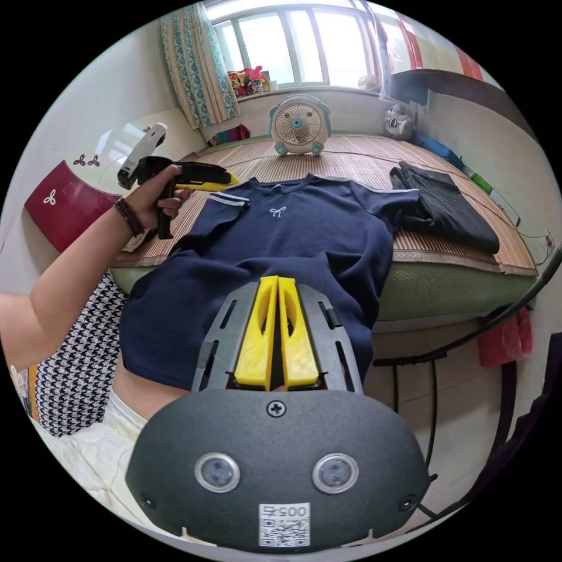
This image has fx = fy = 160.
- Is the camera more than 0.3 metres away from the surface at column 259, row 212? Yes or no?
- Yes.
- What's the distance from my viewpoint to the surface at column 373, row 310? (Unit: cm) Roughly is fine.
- 28 centimetres.
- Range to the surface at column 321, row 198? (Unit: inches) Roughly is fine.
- 17 inches.
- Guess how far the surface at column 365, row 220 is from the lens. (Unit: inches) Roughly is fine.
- 14 inches.
